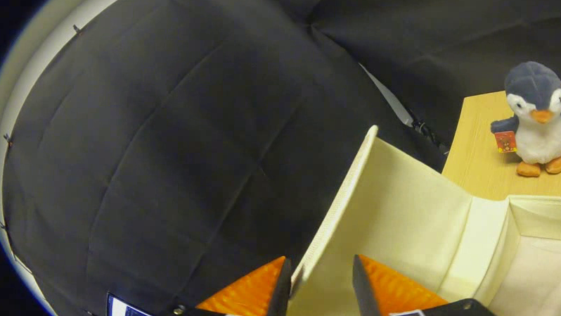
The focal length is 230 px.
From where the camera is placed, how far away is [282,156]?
2.414 ft

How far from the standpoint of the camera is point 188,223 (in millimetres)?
638

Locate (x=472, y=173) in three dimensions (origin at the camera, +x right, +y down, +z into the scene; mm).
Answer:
(416, 35, 376)

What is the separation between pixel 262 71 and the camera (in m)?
0.726

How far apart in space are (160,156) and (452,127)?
1071 millimetres

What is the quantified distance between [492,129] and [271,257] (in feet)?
2.424

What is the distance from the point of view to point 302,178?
2.453 feet

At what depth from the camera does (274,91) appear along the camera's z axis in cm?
73.5

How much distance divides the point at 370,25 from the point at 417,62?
21.7 centimetres

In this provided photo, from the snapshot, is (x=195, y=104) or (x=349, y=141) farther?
(x=349, y=141)

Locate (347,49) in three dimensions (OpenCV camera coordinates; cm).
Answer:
(24.8, -50.2, 80.3)

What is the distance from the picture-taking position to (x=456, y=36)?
1.349ft

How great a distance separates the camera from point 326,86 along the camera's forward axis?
0.777 m

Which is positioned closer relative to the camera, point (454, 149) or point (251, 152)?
point (454, 149)

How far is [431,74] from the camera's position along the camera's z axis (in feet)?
2.009

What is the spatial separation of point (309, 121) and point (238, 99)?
248 mm

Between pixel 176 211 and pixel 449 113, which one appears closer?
pixel 176 211
